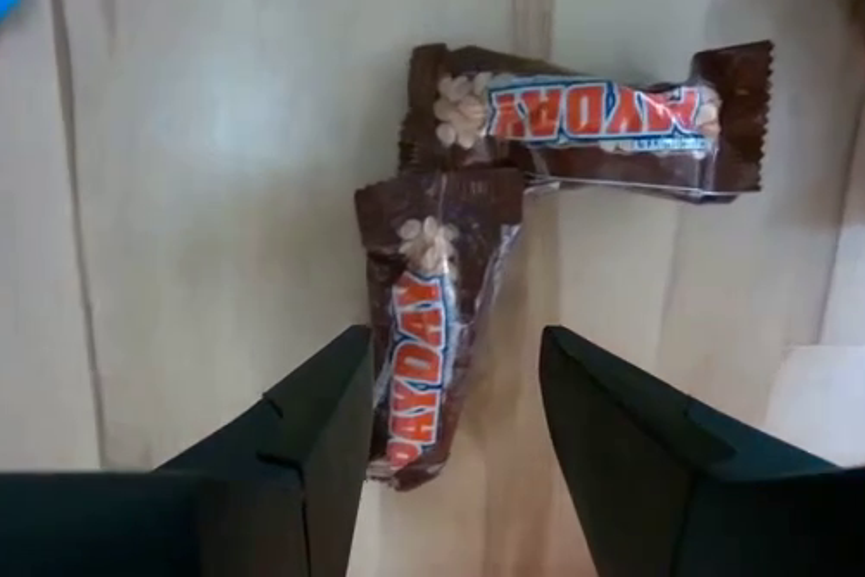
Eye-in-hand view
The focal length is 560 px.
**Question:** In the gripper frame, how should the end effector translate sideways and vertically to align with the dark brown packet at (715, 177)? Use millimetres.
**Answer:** Right by 68 millimetres and up by 25 millimetres.

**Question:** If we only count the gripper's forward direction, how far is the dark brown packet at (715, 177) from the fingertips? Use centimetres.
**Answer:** 5.0 centimetres.

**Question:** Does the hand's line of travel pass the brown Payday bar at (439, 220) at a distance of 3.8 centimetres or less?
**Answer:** Yes.

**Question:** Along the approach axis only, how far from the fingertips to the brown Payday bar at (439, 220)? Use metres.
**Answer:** 0.038 metres.

